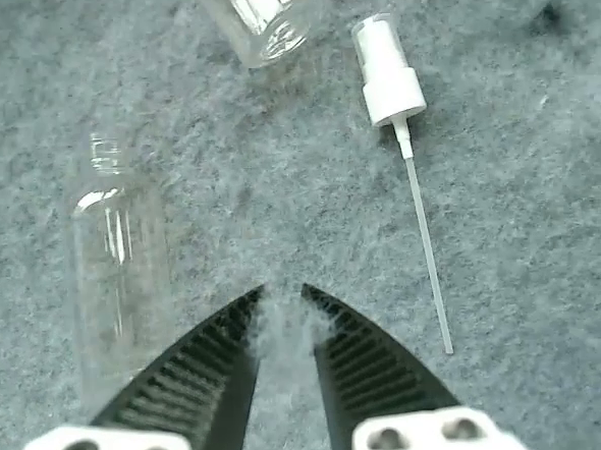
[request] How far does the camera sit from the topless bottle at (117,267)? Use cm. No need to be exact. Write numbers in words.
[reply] Twenty-two centimetres
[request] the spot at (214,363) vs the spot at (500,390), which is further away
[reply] The spot at (500,390)
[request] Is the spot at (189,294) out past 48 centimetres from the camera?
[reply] No
